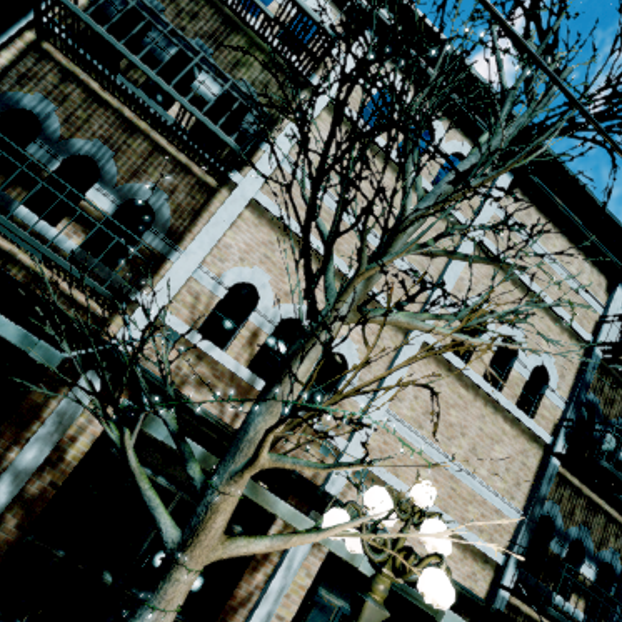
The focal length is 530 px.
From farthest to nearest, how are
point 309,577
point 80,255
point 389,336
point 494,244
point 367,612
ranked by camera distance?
1. point 494,244
2. point 389,336
3. point 309,577
4. point 80,255
5. point 367,612

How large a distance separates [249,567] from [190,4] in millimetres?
9083

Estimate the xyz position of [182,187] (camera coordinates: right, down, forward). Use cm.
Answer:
(-201, -197, 845)

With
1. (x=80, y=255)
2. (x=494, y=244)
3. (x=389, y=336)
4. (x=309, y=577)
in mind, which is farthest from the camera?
(x=494, y=244)

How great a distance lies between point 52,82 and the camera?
7855mm

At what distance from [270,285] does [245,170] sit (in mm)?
1980

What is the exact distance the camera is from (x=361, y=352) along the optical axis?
9.38 meters

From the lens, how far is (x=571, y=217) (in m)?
11.6

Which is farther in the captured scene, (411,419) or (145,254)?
(411,419)

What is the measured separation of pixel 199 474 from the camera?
178 inches

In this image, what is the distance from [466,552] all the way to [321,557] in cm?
289

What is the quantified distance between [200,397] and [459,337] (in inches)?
182

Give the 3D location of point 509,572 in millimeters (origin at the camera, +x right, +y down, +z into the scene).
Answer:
(3680, 4787, 9936)

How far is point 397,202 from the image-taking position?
10016mm

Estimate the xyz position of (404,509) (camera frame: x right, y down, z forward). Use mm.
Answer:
(848, 1757, 4835)

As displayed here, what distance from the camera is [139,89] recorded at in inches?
325

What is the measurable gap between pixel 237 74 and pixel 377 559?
7.77 m

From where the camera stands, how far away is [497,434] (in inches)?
408

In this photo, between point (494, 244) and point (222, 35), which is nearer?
point (222, 35)

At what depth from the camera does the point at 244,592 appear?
8224mm

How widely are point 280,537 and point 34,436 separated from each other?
4.43m

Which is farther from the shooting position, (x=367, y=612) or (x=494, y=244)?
(x=494, y=244)

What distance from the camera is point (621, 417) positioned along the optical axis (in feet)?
38.6
